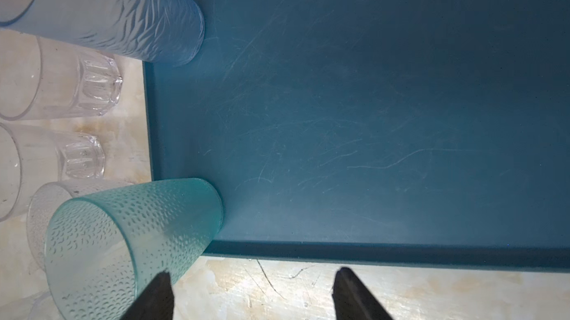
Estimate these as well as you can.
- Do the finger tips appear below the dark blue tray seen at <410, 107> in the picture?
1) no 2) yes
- 2
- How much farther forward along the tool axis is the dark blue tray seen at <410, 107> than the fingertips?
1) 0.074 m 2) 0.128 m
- 2
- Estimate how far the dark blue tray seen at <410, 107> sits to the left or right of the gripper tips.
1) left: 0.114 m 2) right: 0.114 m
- 2
